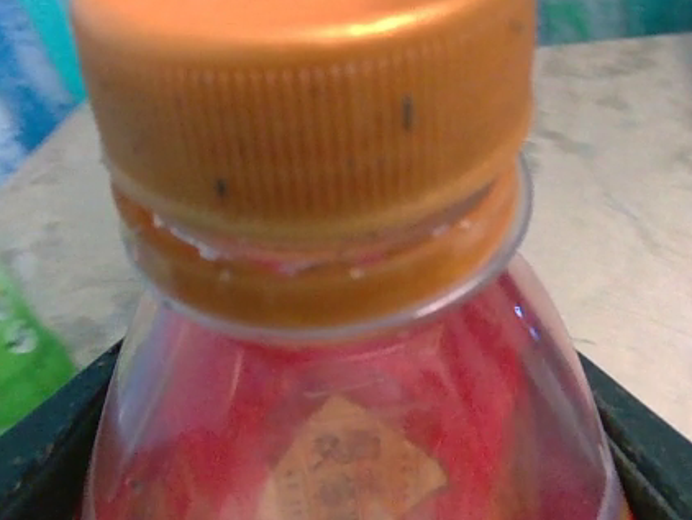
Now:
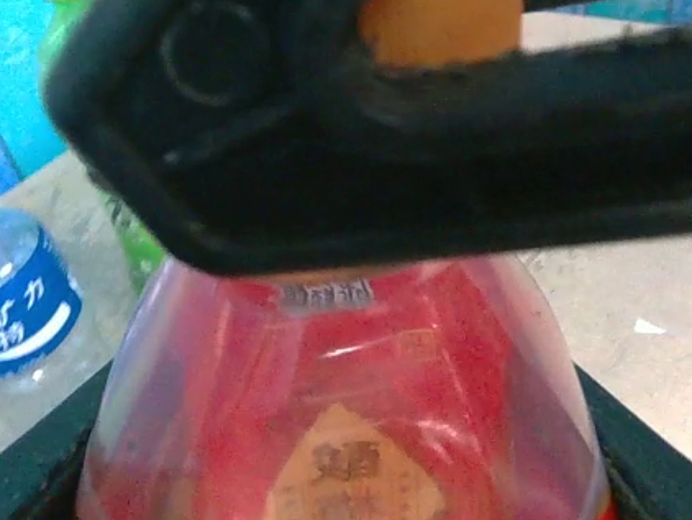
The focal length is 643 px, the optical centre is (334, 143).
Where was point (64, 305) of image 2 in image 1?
out of view
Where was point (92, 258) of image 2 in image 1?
out of view
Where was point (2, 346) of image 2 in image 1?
out of view
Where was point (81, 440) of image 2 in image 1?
on the gripper
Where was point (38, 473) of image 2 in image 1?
on the gripper
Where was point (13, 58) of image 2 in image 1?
out of view
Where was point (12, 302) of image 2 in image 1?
out of view
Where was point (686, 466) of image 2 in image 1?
on the gripper
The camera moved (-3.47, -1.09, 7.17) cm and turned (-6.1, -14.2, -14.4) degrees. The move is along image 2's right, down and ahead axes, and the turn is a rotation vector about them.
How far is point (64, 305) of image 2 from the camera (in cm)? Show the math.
In image 1: out of view, so can't triangulate
Estimated depth ≈ 28.7 cm
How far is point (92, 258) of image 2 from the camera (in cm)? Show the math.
In image 1: out of view, so can't triangulate
Estimated depth ≈ 44.1 cm
